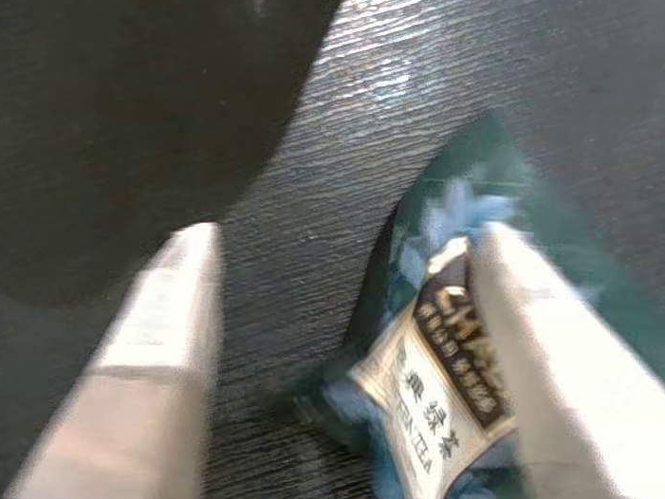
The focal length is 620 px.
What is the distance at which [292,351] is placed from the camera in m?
0.139

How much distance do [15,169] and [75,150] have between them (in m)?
0.014

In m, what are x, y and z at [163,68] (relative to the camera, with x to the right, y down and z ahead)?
(-0.037, -0.040, 0.136)

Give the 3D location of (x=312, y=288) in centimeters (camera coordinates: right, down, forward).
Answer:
(-0.5, 0.9, 14.0)

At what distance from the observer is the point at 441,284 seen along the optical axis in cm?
12.9

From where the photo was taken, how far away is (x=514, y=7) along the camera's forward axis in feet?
0.475

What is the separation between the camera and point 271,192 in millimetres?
139

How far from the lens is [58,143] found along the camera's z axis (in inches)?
5.25

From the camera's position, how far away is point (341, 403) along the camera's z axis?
13.2 cm

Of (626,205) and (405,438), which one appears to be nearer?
(405,438)

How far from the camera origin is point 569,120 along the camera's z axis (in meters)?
0.147

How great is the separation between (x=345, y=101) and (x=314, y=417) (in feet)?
0.235

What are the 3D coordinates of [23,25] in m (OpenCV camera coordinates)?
(-0.068, -0.049, 0.133)

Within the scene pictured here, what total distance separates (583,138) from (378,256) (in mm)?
55

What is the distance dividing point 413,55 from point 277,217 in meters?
0.047

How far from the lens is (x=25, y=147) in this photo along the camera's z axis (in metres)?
0.132

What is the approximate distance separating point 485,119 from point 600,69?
3.0cm

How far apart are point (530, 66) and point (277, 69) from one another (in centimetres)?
5.8

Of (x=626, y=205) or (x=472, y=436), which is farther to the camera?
(x=626, y=205)

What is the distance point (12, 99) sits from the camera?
0.434ft
